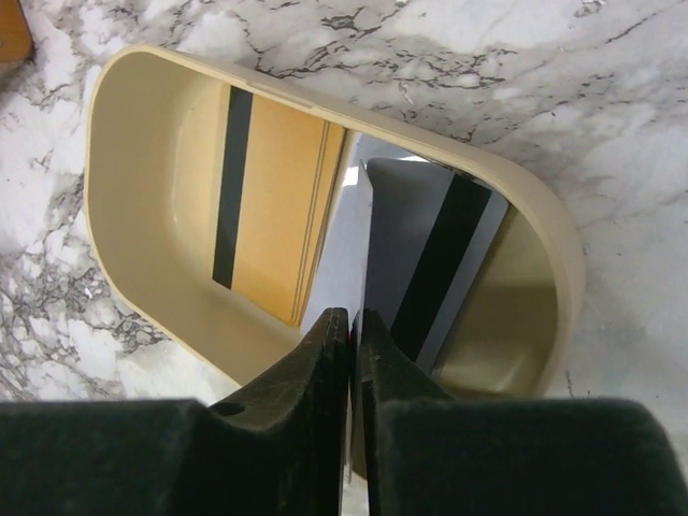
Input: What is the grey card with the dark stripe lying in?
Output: It is lying in the beige container with rounded ends.
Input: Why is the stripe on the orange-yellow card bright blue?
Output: It isn't blue; the stripe is black.
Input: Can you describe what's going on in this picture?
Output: A dark gripper reaches over a beige, rounded container and has a thin, flat item seen edge-on between its fingers. Orange-yellow and grey cards with dark stripes lie in the container. It all sits on a white and grey marble-patterned surface.
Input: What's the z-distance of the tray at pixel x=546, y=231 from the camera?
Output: Approx. 0.104 m.
